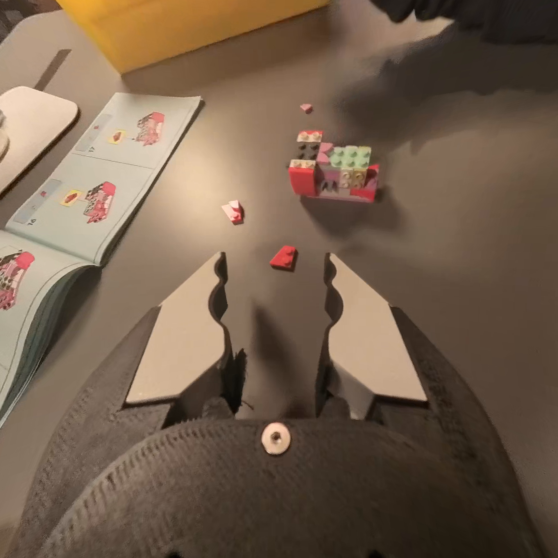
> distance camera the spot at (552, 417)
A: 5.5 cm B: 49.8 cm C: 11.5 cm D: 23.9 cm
C
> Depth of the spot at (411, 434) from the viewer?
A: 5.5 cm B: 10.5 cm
A
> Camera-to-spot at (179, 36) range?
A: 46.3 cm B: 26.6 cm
B
